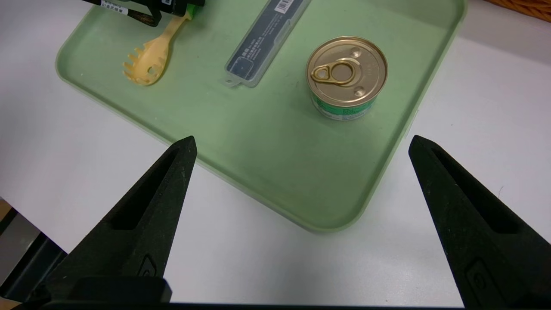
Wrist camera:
The photo places the can at a depth of 23 cm.
The distance from the camera to the tray is 25 cm.
The real-world width of the can is close to 6 cm.
